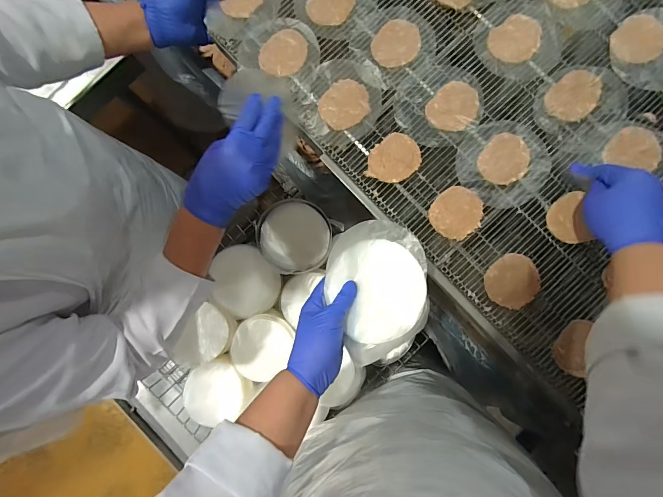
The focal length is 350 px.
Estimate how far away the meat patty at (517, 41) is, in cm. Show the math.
Edge pixels: (486, 38), (541, 38)
Physical size ≈ 7.7 cm
Apparent size = 541 − 486 = 55 px
Distance from the camera = focal length × physical size / apparent size = 350 × 7.7 / 55 = 49.0 cm
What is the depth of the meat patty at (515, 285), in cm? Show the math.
Edge pixels: (513, 253), (513, 310)
Physical size ≈ 7.7 cm
Apparent size = 310 − 253 = 57 px
Distance from the camera = focal length × physical size / apparent size = 350 × 7.7 / 57 = 47.3 cm
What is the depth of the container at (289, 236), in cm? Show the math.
Edge pixels: (255, 236), (332, 236)
Physical size ≈ 15.1 cm
Apparent size = 332 − 255 = 77 px
Distance from the camera = focal length × physical size / apparent size = 350 × 15.1 / 77 = 68.6 cm
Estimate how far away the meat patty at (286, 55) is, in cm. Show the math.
Edge pixels: (258, 52), (308, 52)
Physical size ≈ 7.2 cm
Apparent size = 308 − 258 = 50 px
Distance from the camera = focal length × physical size / apparent size = 350 × 7.2 / 50 = 50.4 cm
